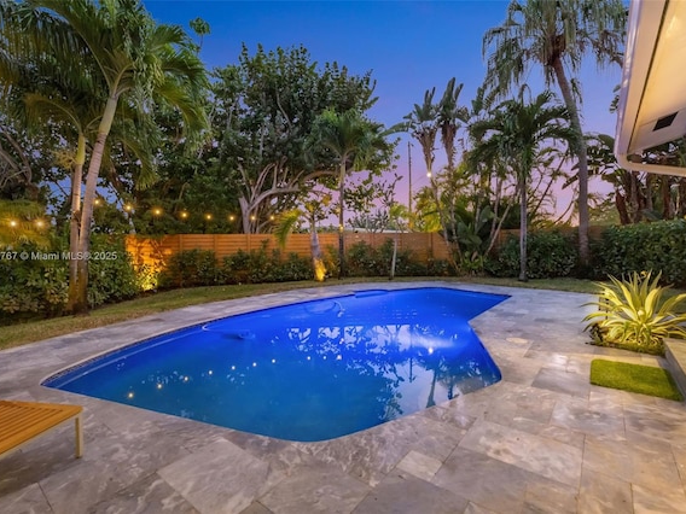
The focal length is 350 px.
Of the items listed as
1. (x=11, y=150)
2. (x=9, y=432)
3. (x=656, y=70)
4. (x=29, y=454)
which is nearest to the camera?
(x=9, y=432)

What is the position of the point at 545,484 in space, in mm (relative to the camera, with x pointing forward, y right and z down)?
(2096, 1239, 1391)

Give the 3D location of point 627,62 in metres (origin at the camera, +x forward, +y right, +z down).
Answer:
(3.11, 2.59, -1.78)

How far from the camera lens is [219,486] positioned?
2.17 m

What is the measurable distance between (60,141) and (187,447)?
36.9ft

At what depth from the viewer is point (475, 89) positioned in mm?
11961

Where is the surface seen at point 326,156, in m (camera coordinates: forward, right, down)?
(15.10, -0.69, -4.39)

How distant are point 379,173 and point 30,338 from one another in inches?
547

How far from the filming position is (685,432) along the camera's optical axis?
2615mm

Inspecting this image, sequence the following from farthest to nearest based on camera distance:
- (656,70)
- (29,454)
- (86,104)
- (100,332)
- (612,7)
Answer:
1. (612,7)
2. (86,104)
3. (100,332)
4. (656,70)
5. (29,454)

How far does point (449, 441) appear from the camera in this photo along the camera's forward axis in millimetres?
2606

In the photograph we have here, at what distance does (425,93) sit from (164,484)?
12.9 m

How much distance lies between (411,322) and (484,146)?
6551 mm

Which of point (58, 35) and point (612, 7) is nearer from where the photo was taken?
point (58, 35)

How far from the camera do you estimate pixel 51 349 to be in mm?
5204

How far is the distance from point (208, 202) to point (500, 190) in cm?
1137

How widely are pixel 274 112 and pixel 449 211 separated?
28.9 feet

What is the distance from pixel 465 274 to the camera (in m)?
12.7

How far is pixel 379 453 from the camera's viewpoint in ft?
8.23

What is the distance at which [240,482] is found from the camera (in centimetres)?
222

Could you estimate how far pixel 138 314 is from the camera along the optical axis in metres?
7.53

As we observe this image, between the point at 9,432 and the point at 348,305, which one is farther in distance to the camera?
the point at 348,305

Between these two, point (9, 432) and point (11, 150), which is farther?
point (11, 150)
